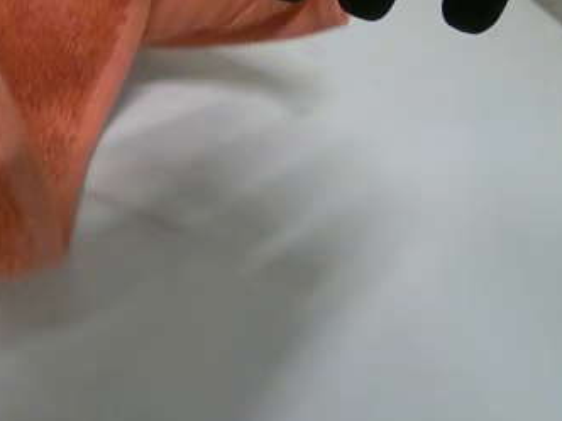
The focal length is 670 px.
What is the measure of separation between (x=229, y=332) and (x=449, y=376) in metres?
0.083

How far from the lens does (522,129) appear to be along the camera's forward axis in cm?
40.1

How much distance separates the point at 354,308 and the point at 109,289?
0.289ft

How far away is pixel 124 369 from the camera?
18.0 cm

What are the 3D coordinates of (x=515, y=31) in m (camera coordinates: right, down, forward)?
(0.176, -0.136, 0.518)

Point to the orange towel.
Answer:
(4, 61)

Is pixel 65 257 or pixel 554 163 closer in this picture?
pixel 65 257

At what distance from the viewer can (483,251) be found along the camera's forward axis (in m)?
0.299

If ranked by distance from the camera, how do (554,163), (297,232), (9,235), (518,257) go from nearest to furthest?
1. (9,235)
2. (297,232)
3. (518,257)
4. (554,163)

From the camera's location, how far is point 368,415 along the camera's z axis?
0.698 ft

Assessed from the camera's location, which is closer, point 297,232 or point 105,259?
point 105,259

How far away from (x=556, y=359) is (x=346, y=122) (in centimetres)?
12.7

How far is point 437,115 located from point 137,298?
0.217 metres

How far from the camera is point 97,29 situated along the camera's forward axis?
0.714 feet

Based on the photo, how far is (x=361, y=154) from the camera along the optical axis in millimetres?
299

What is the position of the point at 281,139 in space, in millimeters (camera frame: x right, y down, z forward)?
(0, -29, 276)

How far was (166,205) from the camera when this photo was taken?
22.2 cm

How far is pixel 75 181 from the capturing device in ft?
0.673
